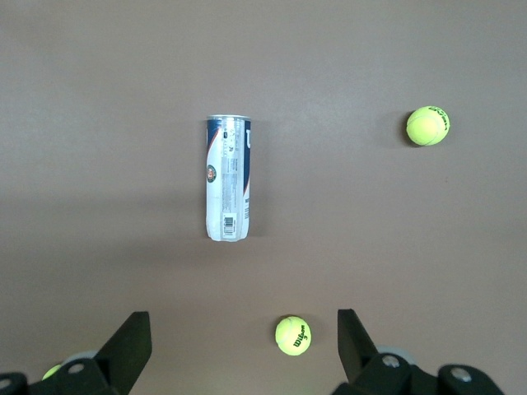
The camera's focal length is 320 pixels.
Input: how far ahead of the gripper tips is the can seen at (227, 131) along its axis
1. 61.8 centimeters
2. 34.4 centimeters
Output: 2
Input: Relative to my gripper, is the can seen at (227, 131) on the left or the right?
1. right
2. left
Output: 2
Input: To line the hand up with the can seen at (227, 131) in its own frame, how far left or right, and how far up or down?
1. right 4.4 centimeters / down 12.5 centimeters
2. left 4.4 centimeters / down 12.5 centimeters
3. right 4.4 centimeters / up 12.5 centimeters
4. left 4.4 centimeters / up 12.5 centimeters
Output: 4
